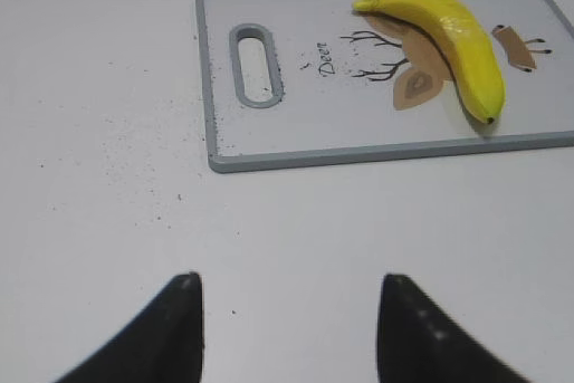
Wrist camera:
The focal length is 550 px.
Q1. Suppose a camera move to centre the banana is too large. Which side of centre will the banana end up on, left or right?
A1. left

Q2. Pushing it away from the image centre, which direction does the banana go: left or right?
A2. right

